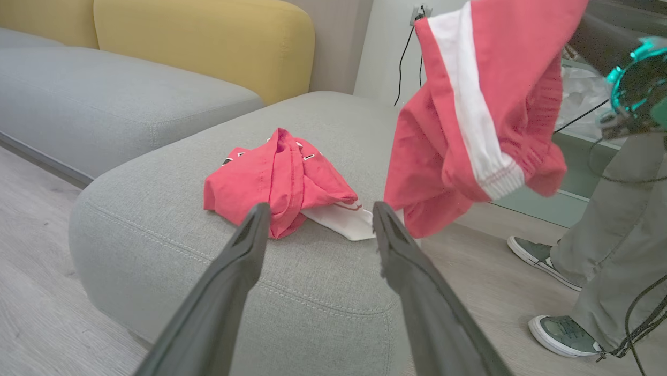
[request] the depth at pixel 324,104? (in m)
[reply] Roughly 0.971 m from the viewpoint.
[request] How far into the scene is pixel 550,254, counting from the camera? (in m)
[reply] Roughly 0.905 m.
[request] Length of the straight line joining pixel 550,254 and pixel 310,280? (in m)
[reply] 0.978 m or so.
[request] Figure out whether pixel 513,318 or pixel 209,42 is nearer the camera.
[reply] Looks like pixel 513,318.
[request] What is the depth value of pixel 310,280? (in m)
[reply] 0.328 m, roughly.
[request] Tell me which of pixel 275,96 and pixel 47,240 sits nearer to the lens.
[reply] Pixel 47,240 is closer.
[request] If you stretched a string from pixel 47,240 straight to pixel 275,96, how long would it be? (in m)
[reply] 0.852 m
